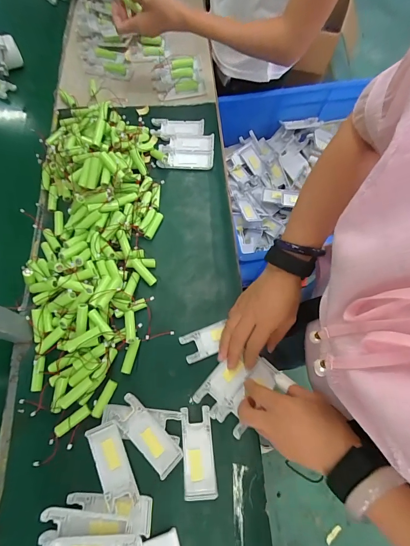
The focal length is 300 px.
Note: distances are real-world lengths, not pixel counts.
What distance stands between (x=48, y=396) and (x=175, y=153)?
0.468m

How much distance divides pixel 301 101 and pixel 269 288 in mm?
562

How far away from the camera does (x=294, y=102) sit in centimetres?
73.9

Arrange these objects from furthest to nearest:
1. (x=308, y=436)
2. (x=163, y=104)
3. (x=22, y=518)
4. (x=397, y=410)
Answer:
(x=163, y=104)
(x=22, y=518)
(x=308, y=436)
(x=397, y=410)

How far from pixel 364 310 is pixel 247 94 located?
2.114 feet

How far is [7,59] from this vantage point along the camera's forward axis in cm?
65.3

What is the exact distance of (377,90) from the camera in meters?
0.304

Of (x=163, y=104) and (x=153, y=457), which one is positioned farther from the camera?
(x=163, y=104)

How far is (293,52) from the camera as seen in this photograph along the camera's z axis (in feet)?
1.800

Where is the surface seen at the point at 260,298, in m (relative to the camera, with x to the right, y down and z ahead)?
(0.074, 0.035, 0.412)

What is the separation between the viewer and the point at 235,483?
0.396 m

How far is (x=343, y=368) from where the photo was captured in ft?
0.781

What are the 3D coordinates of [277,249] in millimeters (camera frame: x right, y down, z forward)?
(99, -32, 422)

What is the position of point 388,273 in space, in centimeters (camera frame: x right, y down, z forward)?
(13.0, 0.1, 22.0)

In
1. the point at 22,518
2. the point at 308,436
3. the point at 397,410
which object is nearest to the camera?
the point at 397,410

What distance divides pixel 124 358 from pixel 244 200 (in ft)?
1.687

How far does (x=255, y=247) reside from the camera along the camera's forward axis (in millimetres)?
783

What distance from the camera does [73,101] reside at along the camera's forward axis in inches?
24.46

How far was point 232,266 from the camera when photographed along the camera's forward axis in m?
0.498

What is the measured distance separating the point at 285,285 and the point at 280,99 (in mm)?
537

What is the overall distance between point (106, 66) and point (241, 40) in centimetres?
32.6

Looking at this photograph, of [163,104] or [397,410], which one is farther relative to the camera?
[163,104]
